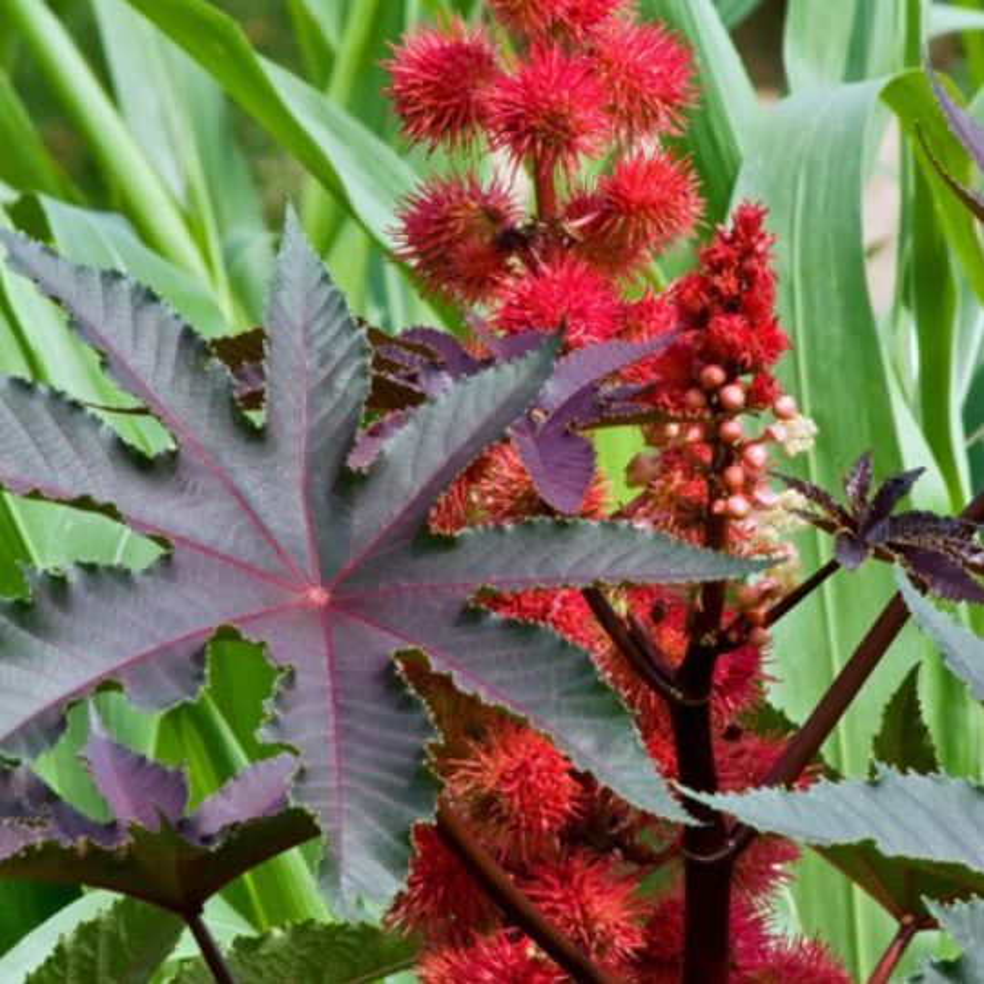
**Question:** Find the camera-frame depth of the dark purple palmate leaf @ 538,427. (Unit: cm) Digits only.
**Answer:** 73.2

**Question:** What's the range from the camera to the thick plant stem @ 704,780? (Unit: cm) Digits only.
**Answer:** 74.5

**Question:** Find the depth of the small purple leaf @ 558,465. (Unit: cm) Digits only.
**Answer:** 72.2

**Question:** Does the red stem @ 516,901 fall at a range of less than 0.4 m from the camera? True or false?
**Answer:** False

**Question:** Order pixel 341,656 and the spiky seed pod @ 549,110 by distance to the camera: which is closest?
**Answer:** pixel 341,656

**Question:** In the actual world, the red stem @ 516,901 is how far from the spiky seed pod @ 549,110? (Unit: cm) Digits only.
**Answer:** 21.3

